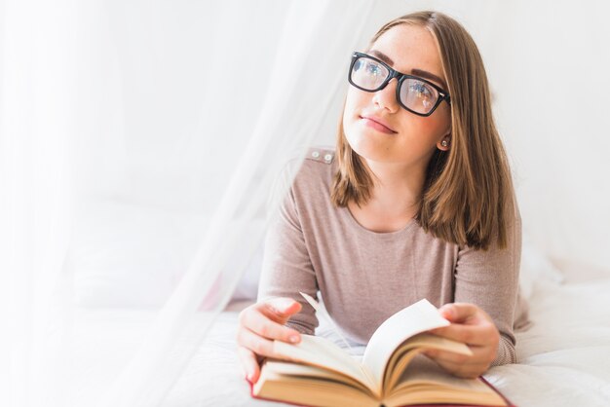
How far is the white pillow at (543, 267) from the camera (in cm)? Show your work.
Opposite edges: (526, 232), (526, 299)
Real size ≈ 18.8 cm
Size in pixels = 299 − 232 = 67 px
Focal length ≈ 700 px
Distance from the camera = focal length × real size / size in pixels = 700 × 18.8 / 67 = 196.4 cm
